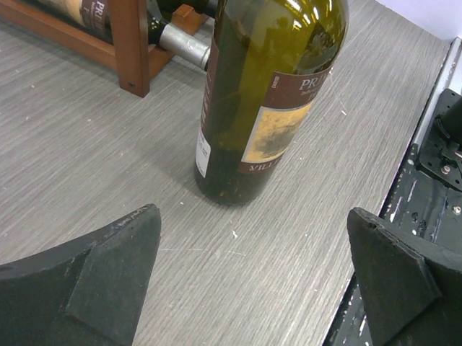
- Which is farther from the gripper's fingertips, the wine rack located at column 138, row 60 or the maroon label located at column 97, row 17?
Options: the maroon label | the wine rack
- the maroon label
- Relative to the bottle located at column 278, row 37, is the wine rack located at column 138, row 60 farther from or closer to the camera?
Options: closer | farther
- farther
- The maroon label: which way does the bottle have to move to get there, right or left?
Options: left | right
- left
